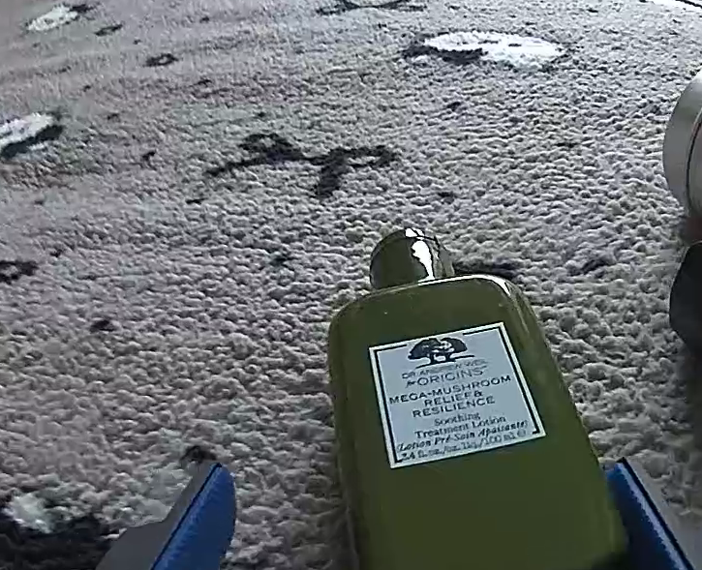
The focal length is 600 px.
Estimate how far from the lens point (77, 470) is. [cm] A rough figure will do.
14 centimeters

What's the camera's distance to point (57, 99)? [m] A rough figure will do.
0.36 meters

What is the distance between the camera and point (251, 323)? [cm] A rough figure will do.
18 centimeters

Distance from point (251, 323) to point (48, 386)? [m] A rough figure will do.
0.07 meters

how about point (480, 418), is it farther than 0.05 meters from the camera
Yes

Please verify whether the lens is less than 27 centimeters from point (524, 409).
Yes

